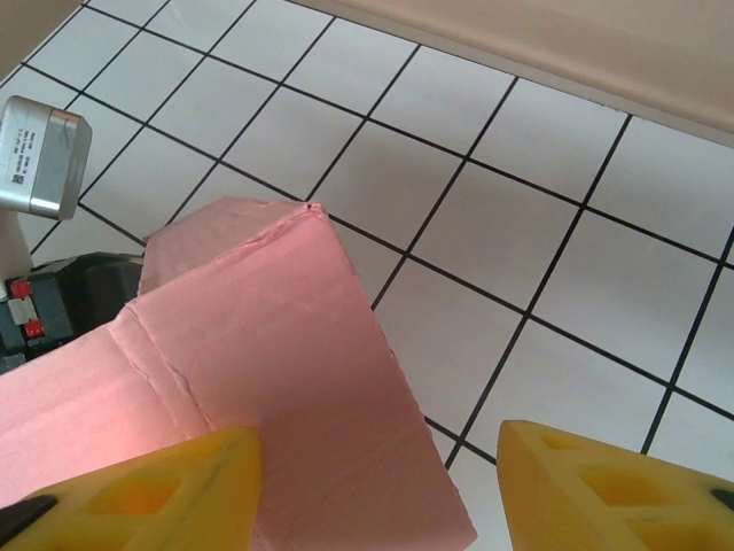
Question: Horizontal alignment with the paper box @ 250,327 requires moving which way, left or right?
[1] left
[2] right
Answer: [1] left

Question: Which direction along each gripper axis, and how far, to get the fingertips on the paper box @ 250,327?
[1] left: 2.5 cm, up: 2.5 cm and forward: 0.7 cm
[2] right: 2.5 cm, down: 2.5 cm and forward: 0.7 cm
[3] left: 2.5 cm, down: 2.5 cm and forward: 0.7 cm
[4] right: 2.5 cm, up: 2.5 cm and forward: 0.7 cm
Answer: [1] left: 2.5 cm, up: 2.5 cm and forward: 0.7 cm

